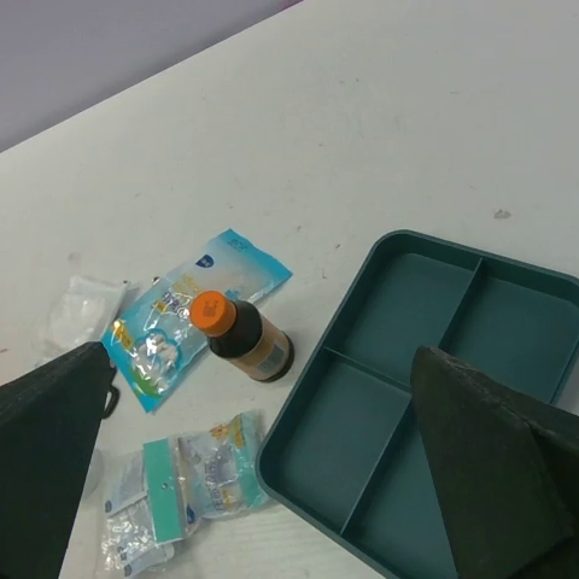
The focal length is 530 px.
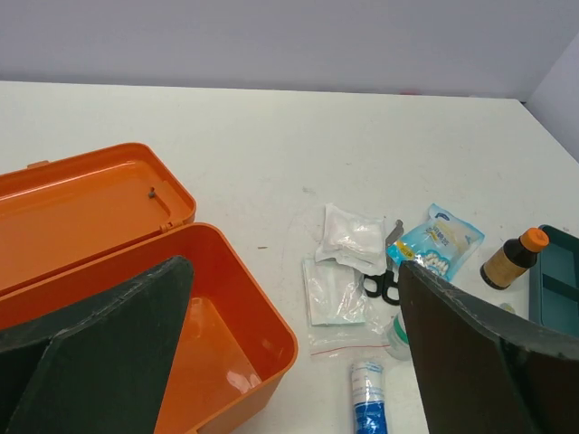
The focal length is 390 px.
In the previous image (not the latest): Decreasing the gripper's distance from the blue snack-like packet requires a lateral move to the left.
